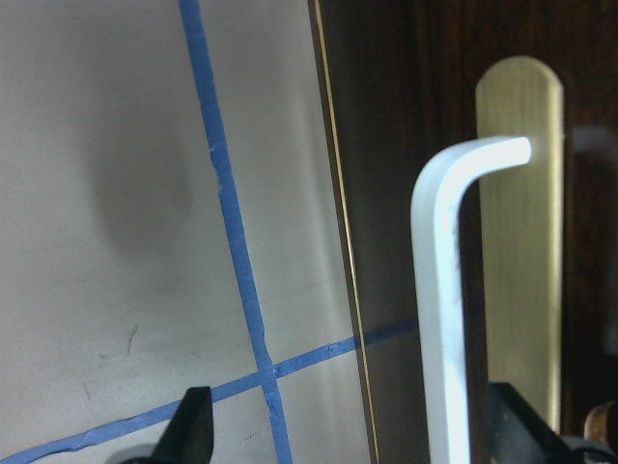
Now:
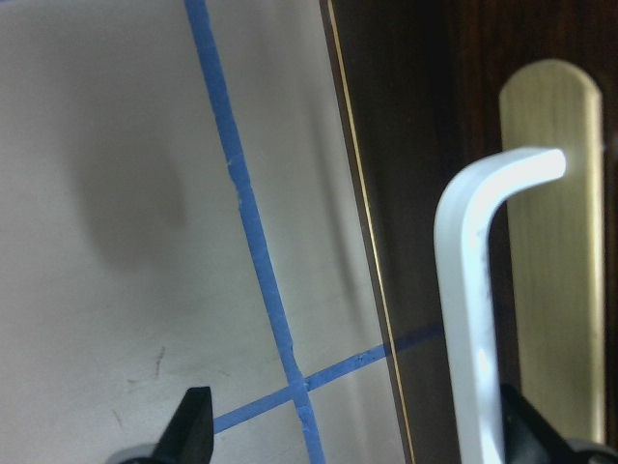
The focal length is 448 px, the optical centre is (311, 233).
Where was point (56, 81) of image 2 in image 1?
[47, 58]
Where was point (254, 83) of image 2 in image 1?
[240, 74]
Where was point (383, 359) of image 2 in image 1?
[353, 351]
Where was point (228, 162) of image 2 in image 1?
[210, 149]
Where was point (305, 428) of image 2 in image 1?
[272, 415]
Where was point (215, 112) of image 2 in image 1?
[201, 99]
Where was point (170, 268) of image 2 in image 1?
[148, 247]
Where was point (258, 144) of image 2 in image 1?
[241, 133]
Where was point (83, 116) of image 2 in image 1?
[71, 93]
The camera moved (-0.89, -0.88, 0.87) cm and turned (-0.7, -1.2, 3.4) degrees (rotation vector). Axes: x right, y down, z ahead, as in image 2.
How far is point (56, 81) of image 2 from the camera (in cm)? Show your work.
In image 1: (47, 58)
Lens distortion: small
With the camera's turn undone = (47, 58) rotated by (0.7, 1.2, -3.4) degrees = (48, 69)
Disparity in y = 69 - 81 = -12 px
Pixels from centre = 69 - 233 = -164 px
Depth = (focal length · move down - pixels from centre · move ahead) / disparity = (448 · (-0.88) - (-164) · 0.87) / (-12) = (-394.24 - (-142.68)) / (-12) = -251.56 / (-12) = 21.0 cm
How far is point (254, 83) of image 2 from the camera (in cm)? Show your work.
In image 1: (240, 74)
Lens distortion: small
With the camera's turn undone = (240, 74) rotated by (0.7, 1.2, -3.4) degrees = (240, 73)
Disparity in x = 240 - 254 = -14 px
Pixels from centre = 240 - 311 = -71 px
Depth = (focal length · move right - pixels from centre · move ahead) / disparity = (448 · (-0.89) - (-71) · 0.87) / (-14) = (-398.72 - (-61.77)) / (-14) = -336.95 / (-14) = 24.1 cm
